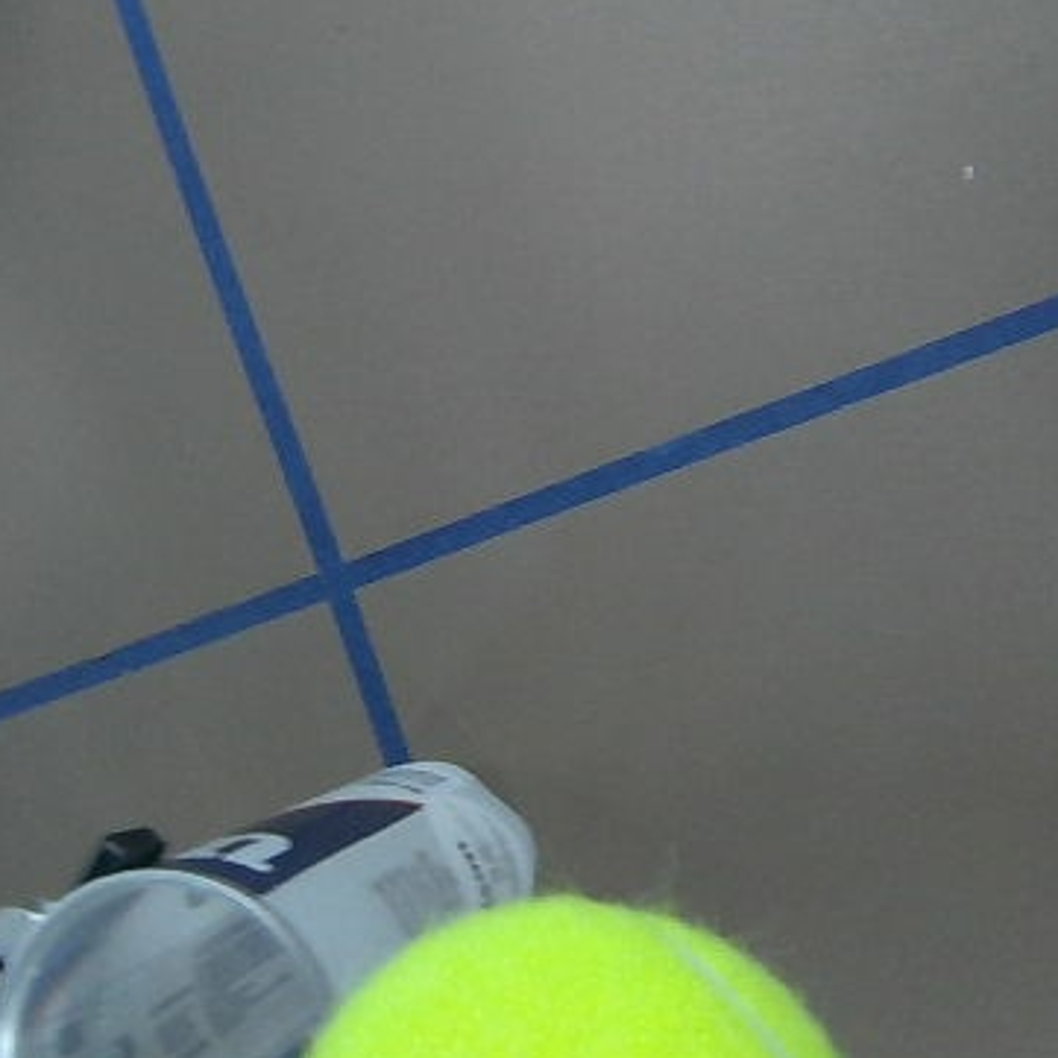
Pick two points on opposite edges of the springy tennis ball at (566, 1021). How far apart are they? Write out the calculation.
True span ≈ 5.0 cm
Edges: (329, 1021), (816, 1021)
Span in pixels = 816 − 329 = 487 px
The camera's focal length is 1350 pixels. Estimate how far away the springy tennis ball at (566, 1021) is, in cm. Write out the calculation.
Distance = focal length × true span / span in pixels = 1350 × 5.0 / 487 = 13.9 cm
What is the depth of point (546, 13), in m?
0.472
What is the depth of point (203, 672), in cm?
48.4
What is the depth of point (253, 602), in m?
0.482
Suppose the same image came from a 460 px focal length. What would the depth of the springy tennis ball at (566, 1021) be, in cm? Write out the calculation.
Distance = focal length × true span / span in pixels = 460 × 5.0 / 487 = 4.7 cm
